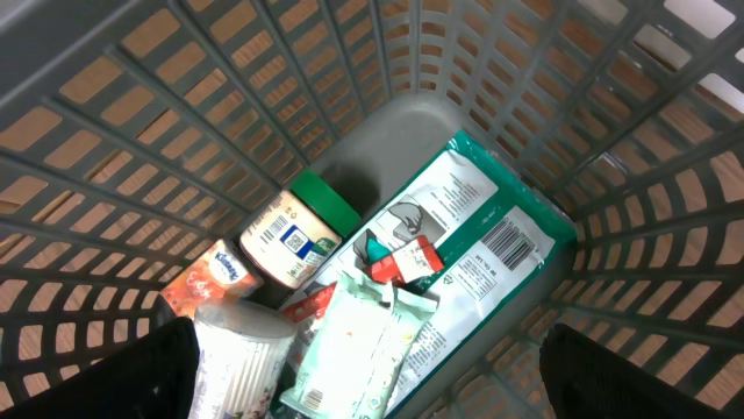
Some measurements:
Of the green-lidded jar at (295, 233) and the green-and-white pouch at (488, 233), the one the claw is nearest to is the green-lidded jar.
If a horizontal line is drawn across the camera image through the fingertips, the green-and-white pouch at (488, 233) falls above it.
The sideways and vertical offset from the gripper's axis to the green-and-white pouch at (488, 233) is 9.9 cm to the right and 9.0 cm down.
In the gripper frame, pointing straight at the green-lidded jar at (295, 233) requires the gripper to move down.
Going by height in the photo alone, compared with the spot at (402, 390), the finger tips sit higher.
